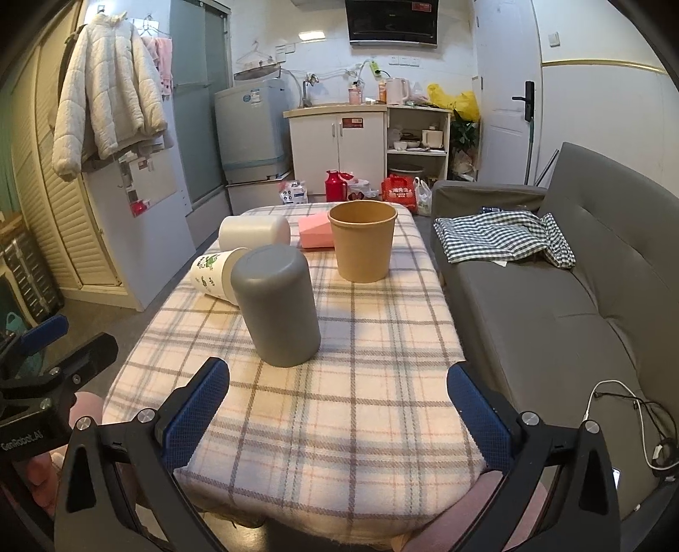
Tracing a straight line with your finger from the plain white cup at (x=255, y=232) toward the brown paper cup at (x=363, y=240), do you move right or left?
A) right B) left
A
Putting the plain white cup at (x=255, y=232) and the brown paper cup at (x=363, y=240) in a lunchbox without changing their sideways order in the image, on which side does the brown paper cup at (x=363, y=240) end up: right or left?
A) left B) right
B
